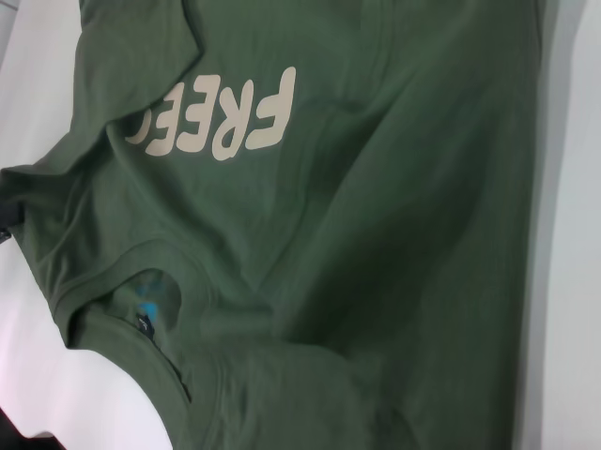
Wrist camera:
<question>In this image, which is closer: point column 303, row 124 or point column 576, row 80?</question>
<answer>point column 576, row 80</answer>
<question>Give the depth of point column 388, row 385 relative to the camera. (in millimetres)</question>
<answer>230</answer>
<question>Which is farther away in this picture, point column 410, row 171 or point column 129, row 23?</question>
<answer>point column 129, row 23</answer>
<question>Estimate the distance from the camera to point column 456, row 344. (in millimetres)</question>
<answer>216</answer>
<question>Distance from point column 303, row 124 to point column 456, row 344? (in millimetres)</question>
<answer>125</answer>
<question>For this image, determine the depth of point column 328, row 427. (in millimetres)</question>
<answer>245</answer>
